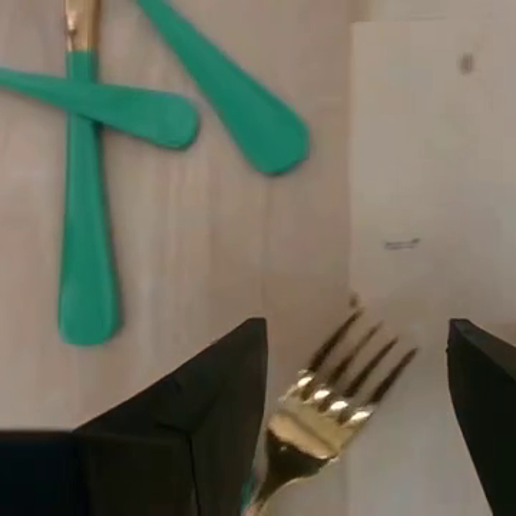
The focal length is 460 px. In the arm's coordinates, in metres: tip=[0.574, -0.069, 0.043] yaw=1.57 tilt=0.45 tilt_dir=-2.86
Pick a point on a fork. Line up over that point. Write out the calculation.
Fork: pixel (320, 416)
Spot straight below the gripper: (361, 326)
Offset right in the picture ≈ -0.014 m
Offset up in the picture ≈ -0.029 m
Picture right, in the arm's axes = (cos(yaw), sin(yaw)) = (cos(1.57), sin(1.57)) = (0.001, 1.000)
Picture up, in the arm's axes = (-sin(yaw), cos(yaw)) = (-1.000, 0.001)
Move = offset right × picture right + offset up × picture up = -0.014 × (0.001, 1.000) + (-0.029) × (-1.000, 0.001) = (0.029, -0.014) m
New position = tip + move = (0.574, -0.069) + (0.029, -0.014) = (0.603, -0.083) m
Distance to move = √(0.029² + (-0.014)²) = 0.032 m
Lined up before the move (within 0.02 m)? 0.032 ≥ 0.02, so no
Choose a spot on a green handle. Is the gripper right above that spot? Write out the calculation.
Green handle: pixel (267, 128)
Spot straight below the gripper: (361, 326)
Offset right in the picture ≈ -0.031 m
Offset up in the picture ≈ 0.065 m
Picture right, in the arm's axes = (cos(yaw), sin(yaw)) = (cos(1.57), sin(1.57)) = (0.001, 1.000)
Picture up, in the arm's axes = (-sin(yaw), cos(yaw)) = (-1.000, 0.001)
Move = offset right × picture right + offset up × picture up = -0.031 × (0.001, 1.000) + 0.065 × (-1.000, 0.001) = (-0.065, -0.031) m
New position = tip + move = (0.574, -0.069) + (-0.065, -0.031) = (0.509, -0.100) m
Distance to move = √((-0.065)² + (-0.031)²) = 0.072 m
Lined up (within 0.02 m)? 0.072 ≥ 0.02, so no
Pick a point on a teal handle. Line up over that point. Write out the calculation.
Teal handle: pixel (155, 115)
Spot straight below the gripper: (361, 326)
Offset right in the picture ≈ -0.070 m
Offset up in the picture ≈ 0.071 m
Picture right, in the arm's axes = (cos(yaw), sin(yaw)) = (cos(1.57), sin(1.57)) = (0.001, 1.000)
Picture up, in the arm's axes = (-sin(yaw), cos(yaw)) = (-1.000, 0.001)
Move = offset right × picture right + offset up × picture up = -0.070 × (0.001, 1.000) + 0.071 × (-1.000, 0.001) = (-0.071, -0.070) m
New position = tip + move = (0.574, -0.069) + (-0.071, -0.070) = (0.503, -0.139) m
Distance to move = √((-0.071)² + (-0.070)²) = 0.100 m
Lined up before the move (within 0.02 m)? 0.100 ≥ 0.02, so no
